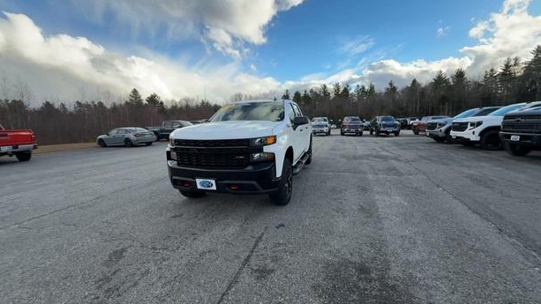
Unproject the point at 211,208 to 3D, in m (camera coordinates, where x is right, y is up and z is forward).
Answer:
(-1.01, -0.96, 3.95)

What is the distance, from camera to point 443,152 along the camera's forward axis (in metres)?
9.92

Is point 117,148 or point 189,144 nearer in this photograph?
point 189,144

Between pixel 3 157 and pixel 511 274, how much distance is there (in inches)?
803

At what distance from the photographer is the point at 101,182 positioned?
608 centimetres

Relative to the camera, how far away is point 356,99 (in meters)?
72.6

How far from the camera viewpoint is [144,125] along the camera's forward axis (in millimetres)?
40536

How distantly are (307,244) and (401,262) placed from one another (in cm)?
98

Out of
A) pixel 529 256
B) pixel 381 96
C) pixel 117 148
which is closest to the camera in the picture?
pixel 529 256

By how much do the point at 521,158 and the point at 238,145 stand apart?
10.3 m

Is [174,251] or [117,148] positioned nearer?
[174,251]

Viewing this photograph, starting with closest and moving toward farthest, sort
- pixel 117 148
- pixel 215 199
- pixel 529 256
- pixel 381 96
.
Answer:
pixel 529 256
pixel 215 199
pixel 117 148
pixel 381 96

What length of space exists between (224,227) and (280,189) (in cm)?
100

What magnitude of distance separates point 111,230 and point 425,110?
72831 millimetres

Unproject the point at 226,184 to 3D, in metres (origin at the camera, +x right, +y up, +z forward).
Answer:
(-0.63, -0.47, 3.33)

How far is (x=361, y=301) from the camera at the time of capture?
1.87 metres

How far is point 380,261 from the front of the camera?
2.41 meters

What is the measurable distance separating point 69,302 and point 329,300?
2.16 metres

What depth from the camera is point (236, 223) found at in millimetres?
3370

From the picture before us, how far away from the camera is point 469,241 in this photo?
2731 millimetres

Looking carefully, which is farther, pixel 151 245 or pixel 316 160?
pixel 316 160

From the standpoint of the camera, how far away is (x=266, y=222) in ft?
11.1

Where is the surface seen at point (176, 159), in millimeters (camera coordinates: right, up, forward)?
(-1546, -117, 3803)
